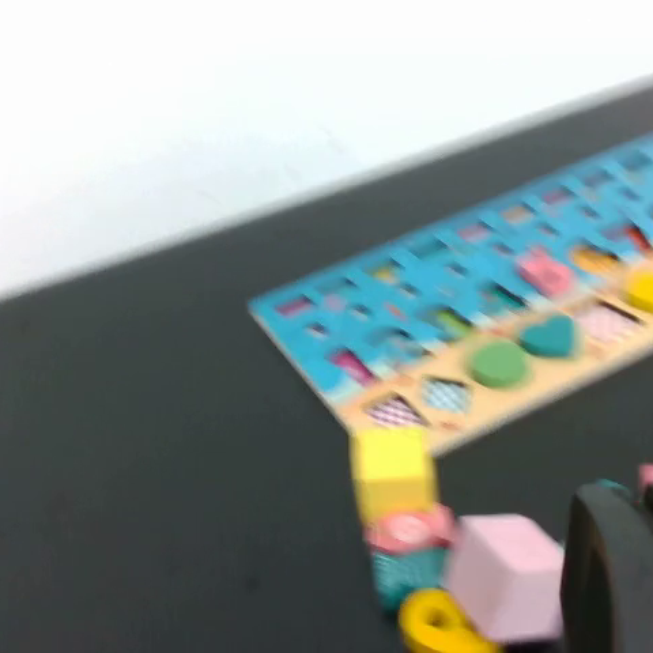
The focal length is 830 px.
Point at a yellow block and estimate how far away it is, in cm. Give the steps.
Position in the image: (392, 465)
Endpoints: (386, 429), (399, 511)
Apparent size = sqrt((399 - 386)^2 + (511 - 429)^2) = 83 px
Physical size: about 4.3 cm
Distance = focal length * physical size / apparent size = 830 * 4.3 / 83 = 43.0 cm
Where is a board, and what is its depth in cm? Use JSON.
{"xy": [389, 332], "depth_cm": 54.7}
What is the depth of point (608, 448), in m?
0.445
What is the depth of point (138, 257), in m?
0.689
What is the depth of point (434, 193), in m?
0.701
